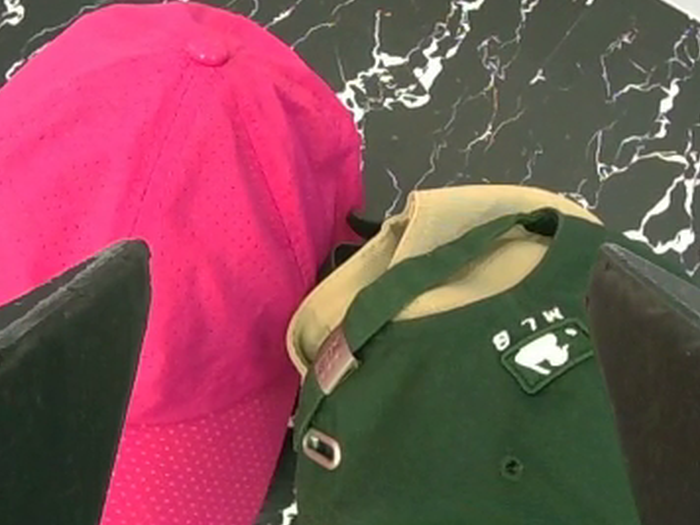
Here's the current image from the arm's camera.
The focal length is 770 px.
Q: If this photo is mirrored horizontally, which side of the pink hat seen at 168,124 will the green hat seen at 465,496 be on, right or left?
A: Left.
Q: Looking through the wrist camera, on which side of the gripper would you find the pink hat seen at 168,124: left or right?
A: Left.
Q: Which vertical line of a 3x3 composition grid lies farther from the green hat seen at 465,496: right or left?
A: Left.
